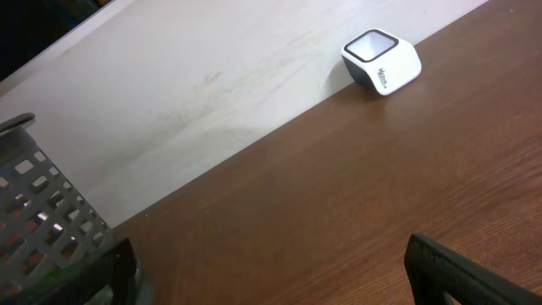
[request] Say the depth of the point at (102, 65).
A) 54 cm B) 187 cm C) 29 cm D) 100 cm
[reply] A
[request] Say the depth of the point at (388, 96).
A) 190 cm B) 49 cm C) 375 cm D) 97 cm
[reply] B
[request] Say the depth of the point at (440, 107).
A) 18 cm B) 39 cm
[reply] B
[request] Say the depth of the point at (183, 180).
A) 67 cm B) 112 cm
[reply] A
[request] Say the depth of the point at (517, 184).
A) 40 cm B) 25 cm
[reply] B
